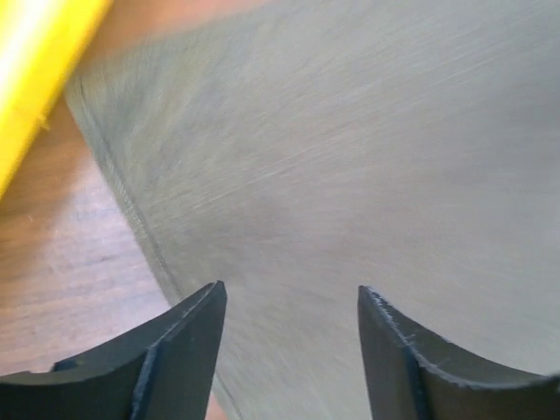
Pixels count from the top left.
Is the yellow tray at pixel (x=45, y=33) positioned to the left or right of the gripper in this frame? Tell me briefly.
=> I'd say left.
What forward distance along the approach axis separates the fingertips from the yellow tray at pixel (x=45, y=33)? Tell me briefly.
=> 11.1cm.
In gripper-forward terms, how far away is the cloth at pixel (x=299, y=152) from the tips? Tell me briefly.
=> 13.8cm or so.
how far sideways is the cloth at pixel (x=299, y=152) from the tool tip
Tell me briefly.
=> 0.1cm right, approximately.
